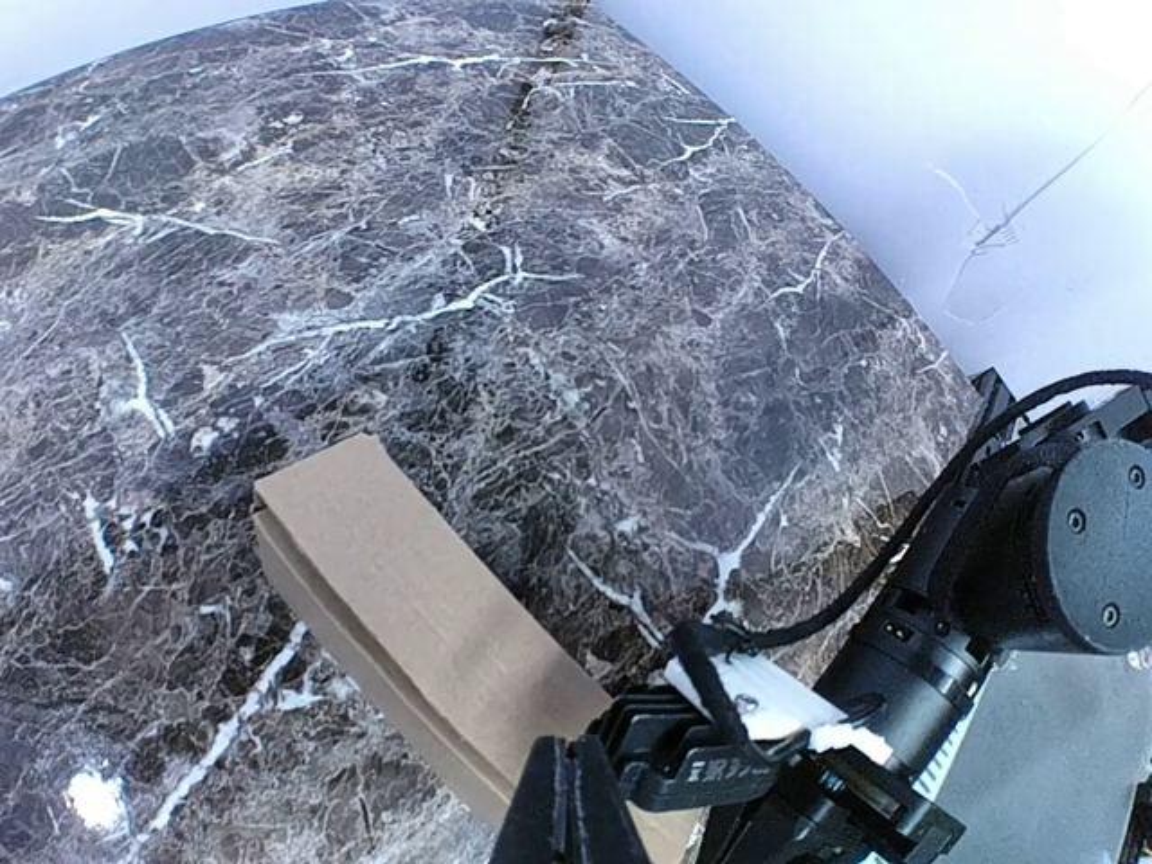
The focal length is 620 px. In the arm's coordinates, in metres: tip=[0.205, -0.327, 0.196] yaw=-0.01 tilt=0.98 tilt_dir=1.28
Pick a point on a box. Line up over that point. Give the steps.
Box: at (461, 670)
Going straight down, the gripper lands at: (454, 752)
Offset right in the picture: about 0.001 m
Offset up in the picture: about 0.026 m
Picture right, in the arm's axes = (cos(yaw), sin(yaw)) = (cos(-0.01), sin(-0.01)) = (1.000, -0.010)
Picture up, in the arm's axes = (-sin(yaw), cos(yaw)) = (0.010, 1.000)
Move = offset right * picture right + offset up * picture up = 0.001 * (1.000, -0.010) + 0.026 * (0.010, 1.000) = (0.001, 0.026) m
Goal = tip + move = (0.205, -0.327) + (0.001, 0.026) = (0.206, -0.301) m
Distance to move = sqrt(0.001^2 + 0.026^2) = 0.026 m
Already lined up (within 0.02 m)? 0.026 >= 0.02, so no
